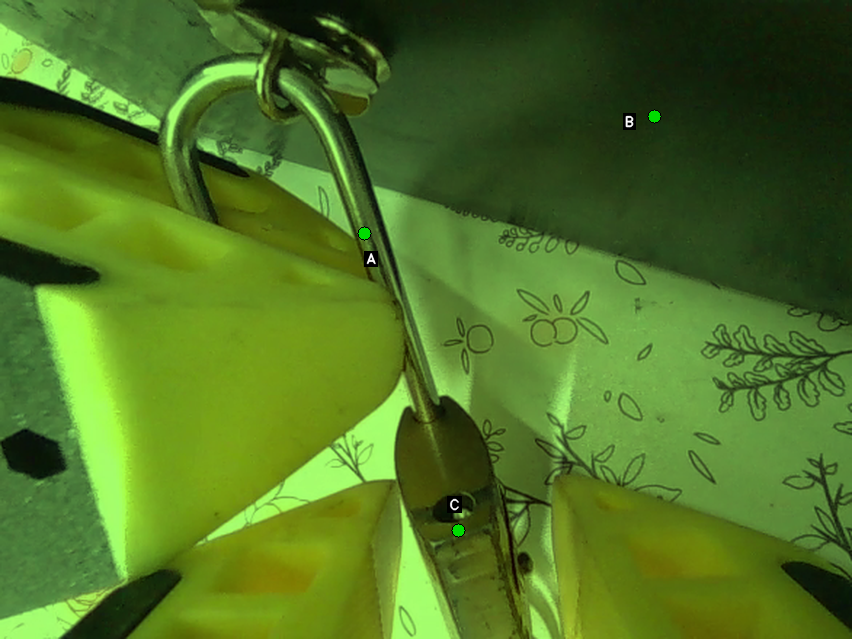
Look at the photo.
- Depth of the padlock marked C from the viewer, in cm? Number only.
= 7.5
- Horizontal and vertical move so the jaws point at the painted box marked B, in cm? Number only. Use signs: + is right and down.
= (1.7, -6.3)
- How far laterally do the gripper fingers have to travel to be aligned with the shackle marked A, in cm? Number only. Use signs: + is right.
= -1.5
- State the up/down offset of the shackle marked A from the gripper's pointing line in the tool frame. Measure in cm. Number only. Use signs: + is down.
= -4.8
